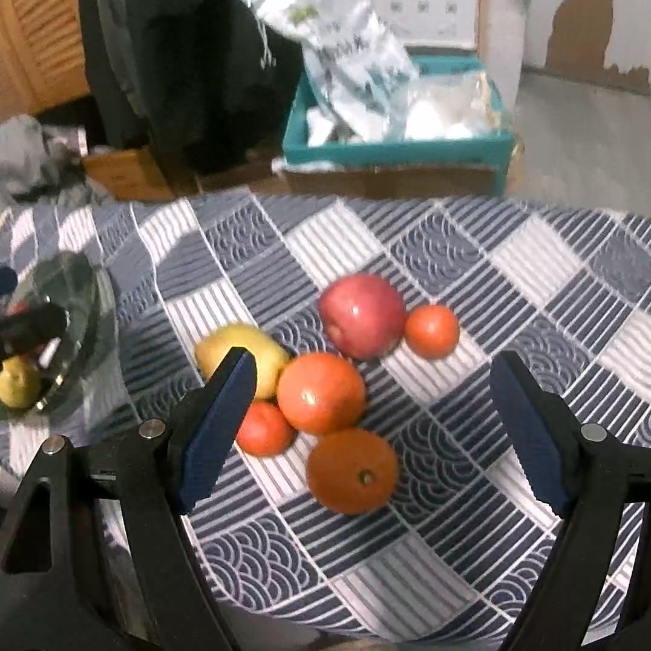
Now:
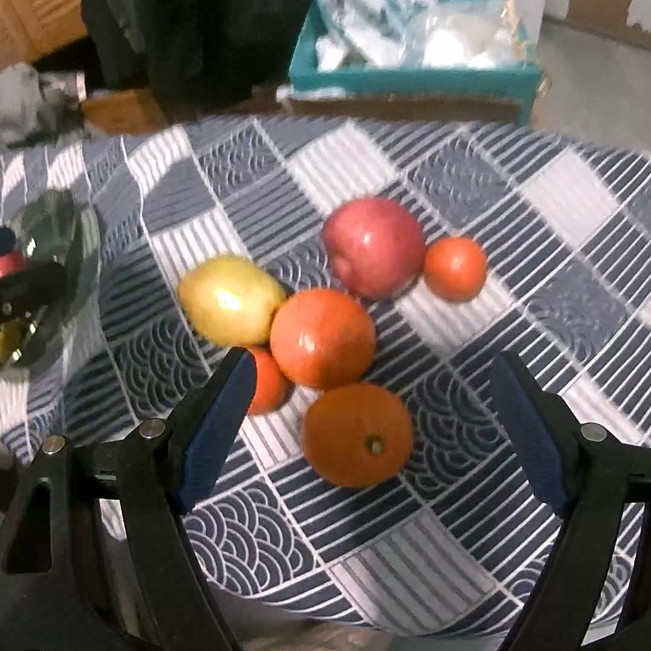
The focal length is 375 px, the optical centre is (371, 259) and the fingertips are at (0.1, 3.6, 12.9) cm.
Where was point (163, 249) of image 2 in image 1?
[177, 315]
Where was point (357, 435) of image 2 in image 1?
[351, 469]
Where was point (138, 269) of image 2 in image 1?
[155, 332]
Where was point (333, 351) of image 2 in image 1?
[330, 403]
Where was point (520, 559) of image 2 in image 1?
[497, 573]
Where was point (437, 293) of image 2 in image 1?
[417, 352]
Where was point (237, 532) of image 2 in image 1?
[251, 555]
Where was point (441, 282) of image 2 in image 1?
[420, 343]
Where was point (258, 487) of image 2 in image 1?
[269, 518]
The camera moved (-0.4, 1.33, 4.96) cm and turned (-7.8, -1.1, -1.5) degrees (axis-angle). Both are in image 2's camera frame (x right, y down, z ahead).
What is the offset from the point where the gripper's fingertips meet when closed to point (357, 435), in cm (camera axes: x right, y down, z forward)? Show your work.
Same point in image 1: (351, 469)
Lens distortion: too large to triangulate
Depth ≈ 18.0 cm
Right of the camera ≈ -0.7 cm
Down from the camera ≈ 9.2 cm
Offset = (right, down, depth) - fingertips = (-0.7, 9.2, 18.0) - (0.1, 3.6, 12.9) = (-0.8, 5.6, 5.1) cm
Would closing now pinch that exact spot? no
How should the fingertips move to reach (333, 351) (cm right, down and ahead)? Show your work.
Same point in image 1: (330, 403)
Lens distortion: small
With the camera's turn undone = (330, 403) rotated by (7.8, 1.1, 1.5) degrees = (336, 346)
Parallax in y = 346 - 351 = -5 px, too small to triangulate
Depth ≈ 21.3 cm
Right of the camera ≈ -2.2 cm
Down from the camera ≈ 5.4 cm
Offset = (right, down, depth) - fingertips = (-2.2, 5.4, 21.3) - (0.1, 3.6, 12.9) = (-2.3, 1.8, 8.4) cm
Would closing now pinch that exact spot? no
